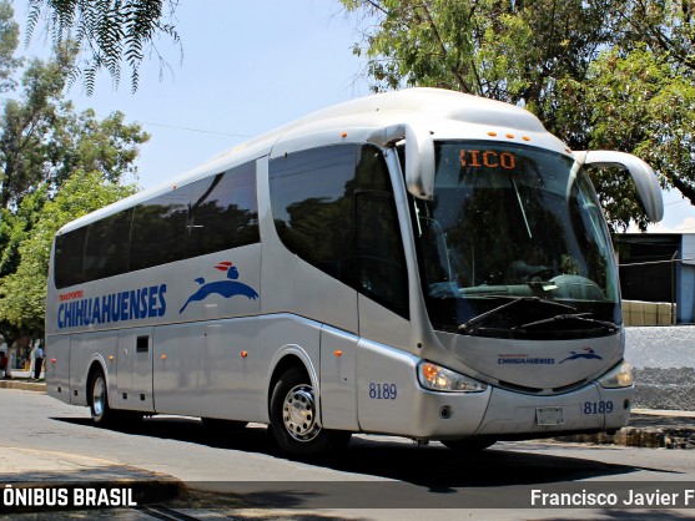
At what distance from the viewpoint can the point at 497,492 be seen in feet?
26.9

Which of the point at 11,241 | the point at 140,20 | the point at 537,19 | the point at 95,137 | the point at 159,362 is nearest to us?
the point at 140,20

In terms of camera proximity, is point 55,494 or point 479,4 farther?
point 479,4

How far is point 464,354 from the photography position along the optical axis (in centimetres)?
860

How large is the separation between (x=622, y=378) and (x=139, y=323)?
774cm

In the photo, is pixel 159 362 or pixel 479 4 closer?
pixel 159 362

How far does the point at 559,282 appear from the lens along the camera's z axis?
9064 millimetres

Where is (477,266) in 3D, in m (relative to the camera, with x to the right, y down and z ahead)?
(1.18, 0.05, 8.78)

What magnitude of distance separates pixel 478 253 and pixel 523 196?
847mm

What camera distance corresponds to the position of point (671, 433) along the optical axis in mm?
13112

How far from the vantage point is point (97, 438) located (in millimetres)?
13912

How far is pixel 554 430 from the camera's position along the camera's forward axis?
8931 millimetres

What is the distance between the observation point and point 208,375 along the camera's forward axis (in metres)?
12.4

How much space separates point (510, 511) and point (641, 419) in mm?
10049

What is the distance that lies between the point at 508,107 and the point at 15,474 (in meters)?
5.94

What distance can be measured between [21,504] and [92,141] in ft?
170

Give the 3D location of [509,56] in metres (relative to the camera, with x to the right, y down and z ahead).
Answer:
(2.90, -3.65, 17.30)

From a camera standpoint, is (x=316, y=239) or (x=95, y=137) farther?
(x=95, y=137)

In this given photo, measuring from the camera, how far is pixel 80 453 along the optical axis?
1137 cm

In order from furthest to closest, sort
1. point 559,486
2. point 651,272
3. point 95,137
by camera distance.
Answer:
point 95,137 > point 651,272 > point 559,486

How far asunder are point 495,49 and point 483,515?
1192 centimetres

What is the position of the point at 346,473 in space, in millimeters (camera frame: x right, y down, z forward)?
(-12, 2093, 9508)

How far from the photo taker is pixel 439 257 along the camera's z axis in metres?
8.78
